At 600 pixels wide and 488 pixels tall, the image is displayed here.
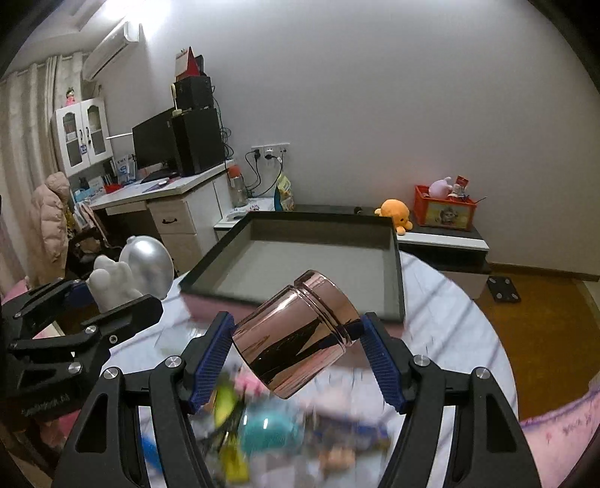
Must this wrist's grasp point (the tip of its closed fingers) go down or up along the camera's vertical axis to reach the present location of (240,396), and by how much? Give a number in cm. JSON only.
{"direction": "down", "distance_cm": 9.3}

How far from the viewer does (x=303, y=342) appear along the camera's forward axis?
96 millimetres

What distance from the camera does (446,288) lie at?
283 millimetres

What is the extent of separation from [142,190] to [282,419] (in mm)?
1444

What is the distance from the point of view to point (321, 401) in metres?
0.190

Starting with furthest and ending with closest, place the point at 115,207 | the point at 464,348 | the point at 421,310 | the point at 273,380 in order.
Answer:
the point at 115,207, the point at 421,310, the point at 464,348, the point at 273,380

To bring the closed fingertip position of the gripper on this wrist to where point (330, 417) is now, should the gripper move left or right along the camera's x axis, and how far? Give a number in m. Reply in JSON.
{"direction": "right", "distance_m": 0.031}

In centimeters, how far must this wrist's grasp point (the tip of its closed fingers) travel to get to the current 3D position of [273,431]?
10.9

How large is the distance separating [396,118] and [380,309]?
1125 millimetres

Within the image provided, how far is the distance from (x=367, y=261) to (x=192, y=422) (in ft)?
1.085

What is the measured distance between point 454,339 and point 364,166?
1.140 metres

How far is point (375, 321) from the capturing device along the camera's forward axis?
98 mm

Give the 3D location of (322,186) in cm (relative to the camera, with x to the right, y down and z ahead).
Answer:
(16.0, -41.6, 130.1)

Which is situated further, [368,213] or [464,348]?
[368,213]

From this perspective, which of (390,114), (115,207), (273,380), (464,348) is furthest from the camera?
(115,207)

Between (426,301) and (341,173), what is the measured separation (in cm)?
109.7

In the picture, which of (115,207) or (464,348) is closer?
(464,348)

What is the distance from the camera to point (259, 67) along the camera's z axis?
3.171ft

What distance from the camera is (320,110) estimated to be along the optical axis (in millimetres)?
1050

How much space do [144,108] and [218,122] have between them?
840 mm

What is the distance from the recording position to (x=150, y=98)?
47.25 inches

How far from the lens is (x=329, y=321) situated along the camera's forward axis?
0.324 feet

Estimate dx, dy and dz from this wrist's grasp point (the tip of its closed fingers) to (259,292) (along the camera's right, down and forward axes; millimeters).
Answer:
(-53, 14, 198)

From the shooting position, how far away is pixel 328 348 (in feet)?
0.326

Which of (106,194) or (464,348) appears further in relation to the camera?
(106,194)

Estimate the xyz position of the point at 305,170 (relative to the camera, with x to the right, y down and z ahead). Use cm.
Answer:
(5.7, -50.2, 127.7)

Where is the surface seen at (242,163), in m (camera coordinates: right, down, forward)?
(-0.330, -0.586, 1.339)
